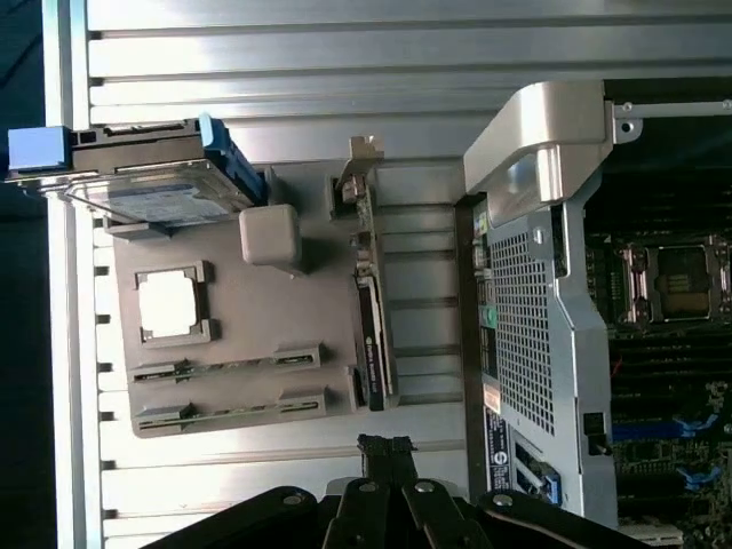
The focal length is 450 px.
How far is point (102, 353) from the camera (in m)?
0.368
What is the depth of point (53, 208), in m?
0.370
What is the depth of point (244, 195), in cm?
29.3
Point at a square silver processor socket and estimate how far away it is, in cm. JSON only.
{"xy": [174, 320], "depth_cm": 34.8}
